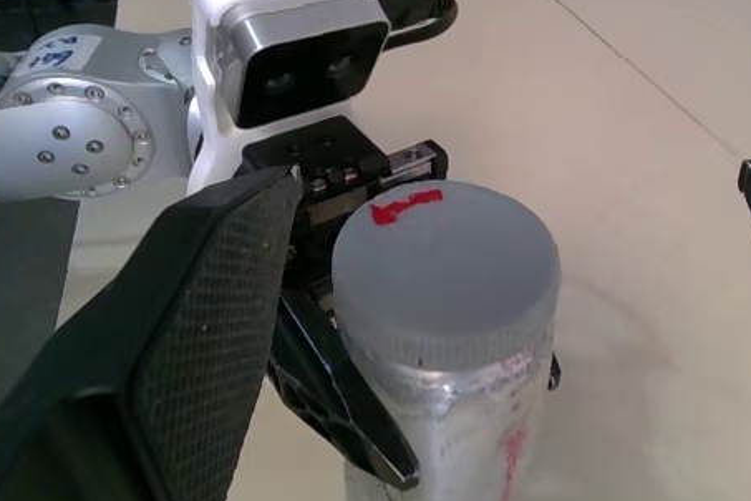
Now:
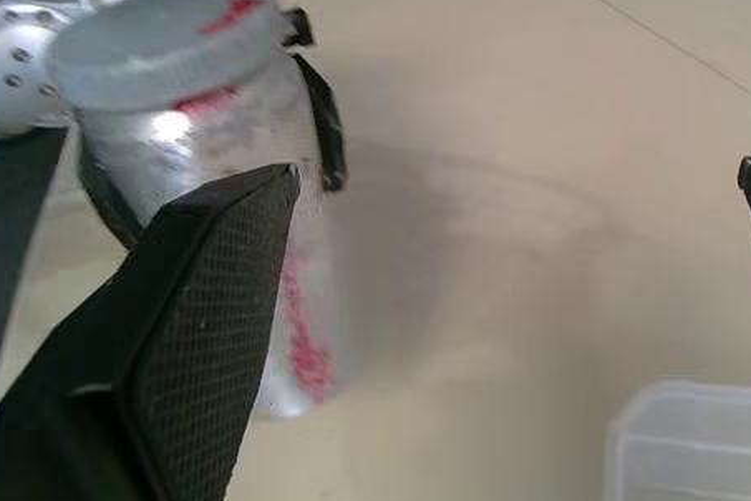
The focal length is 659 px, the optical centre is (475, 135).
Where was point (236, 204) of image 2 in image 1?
on the gripper
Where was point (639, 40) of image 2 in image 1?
[727, 170]
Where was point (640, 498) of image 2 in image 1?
out of view
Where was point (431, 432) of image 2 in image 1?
out of view
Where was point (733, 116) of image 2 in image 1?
out of view
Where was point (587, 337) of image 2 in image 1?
out of view
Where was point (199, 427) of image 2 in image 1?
on the gripper
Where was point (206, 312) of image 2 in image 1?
on the gripper
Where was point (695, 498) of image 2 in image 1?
out of view
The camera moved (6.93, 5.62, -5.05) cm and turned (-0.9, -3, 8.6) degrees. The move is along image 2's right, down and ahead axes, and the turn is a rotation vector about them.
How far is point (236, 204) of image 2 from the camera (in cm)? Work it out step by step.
In image 1: it moves with the camera, so can't triangulate
Depth by eye ≈ 7.9 cm
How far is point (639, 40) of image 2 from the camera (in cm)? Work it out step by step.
In image 1: (727, 170)
Lens distortion: small
With the camera's turn undone = (727, 170) rotated by (0.9, 3, -8.6) degrees = (769, 119)
Parallax in x = 769 - 639 = 130 px
Pixels from centre = 769 - 475 = 294 px
Depth = (focal length · move right - pixels from centre · move ahead) / parallax = (659 · 6.93 - 294 · (-5.05)) / 130 = (4566.87 - (-1484.7)) / 130 = 6051.57 / 130 = 46.6 cm
